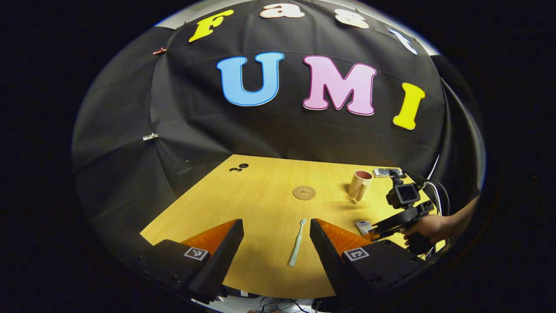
The point at [330, 221] is it farther from camera than the point at [331, 78]?
No.
What depth would a depth sensor at the camera report for the round coaster at [304, 192] in cm? Use a full sentence.
Measured from the camera, the round coaster at [304, 192] is 49.8 cm away.
Is it the case that the wooden desktop at [260, 191] lies farther from the camera than the pale green toothbrush at [297, 244]?
Yes.
Determine whether the point at [192, 167] is located at a distance greater than 40 cm from the camera.
Yes.
From the camera's point of view, is the point at [336, 237] or the point at [289, 75] farther away? Use a full sentence.
Between the point at [336, 237] and the point at [289, 75], the one that lies farther from the camera is the point at [289, 75].
The round coaster at [304, 192] is how far from the pale green toothbrush at [297, 244] in cm? Use a full sentence.
The actual distance between the pale green toothbrush at [297, 244] and the round coaster at [304, 192] is close to 24.6 cm.
